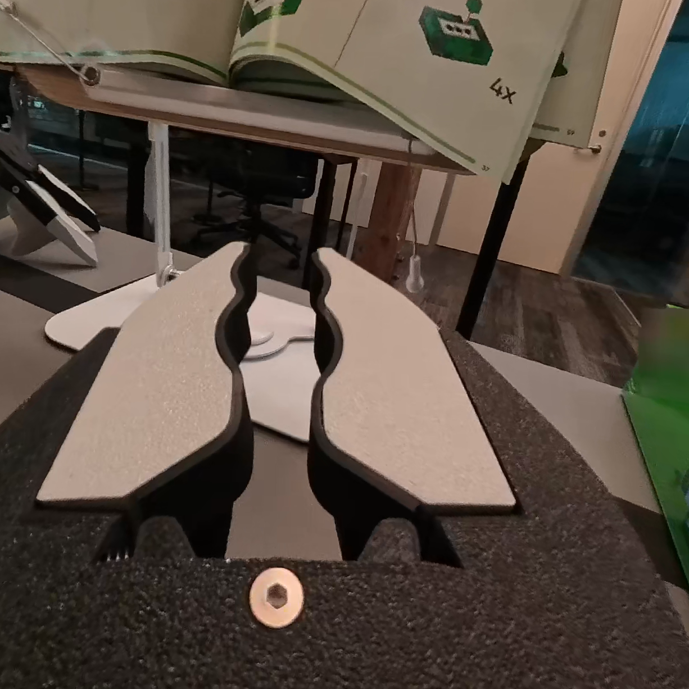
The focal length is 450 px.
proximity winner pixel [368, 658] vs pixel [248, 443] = Pixel [368, 658].
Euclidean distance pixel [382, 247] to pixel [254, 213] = 0.75 m.
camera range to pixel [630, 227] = 3.34 m.
